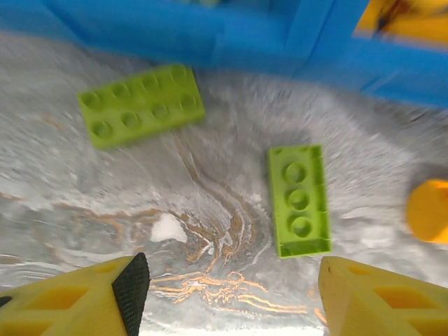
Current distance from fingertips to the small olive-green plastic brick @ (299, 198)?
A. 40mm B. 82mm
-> B.
